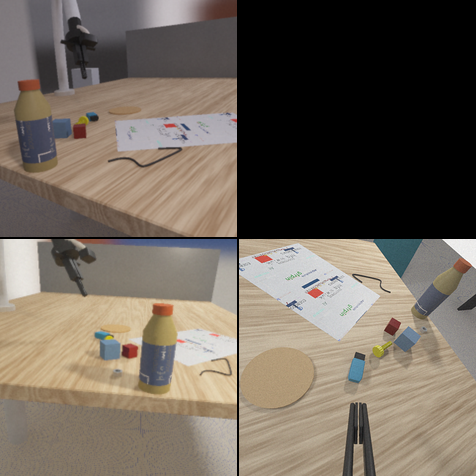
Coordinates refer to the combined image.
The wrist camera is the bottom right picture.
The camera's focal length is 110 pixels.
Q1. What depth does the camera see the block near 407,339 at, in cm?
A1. 24.0 centimeters.

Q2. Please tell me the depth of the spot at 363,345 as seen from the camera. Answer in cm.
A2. 24.1 centimeters.

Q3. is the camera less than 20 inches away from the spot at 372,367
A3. Yes.

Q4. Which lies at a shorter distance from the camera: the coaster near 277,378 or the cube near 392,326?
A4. The coaster.

